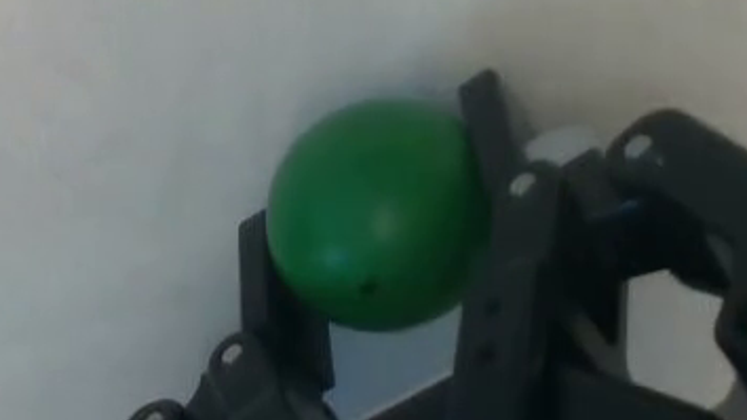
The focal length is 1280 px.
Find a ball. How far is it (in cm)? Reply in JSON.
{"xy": [374, 216], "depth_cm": 21.8}
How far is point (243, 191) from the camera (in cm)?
28.1
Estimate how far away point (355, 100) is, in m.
0.262
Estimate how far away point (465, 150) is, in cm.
22.5
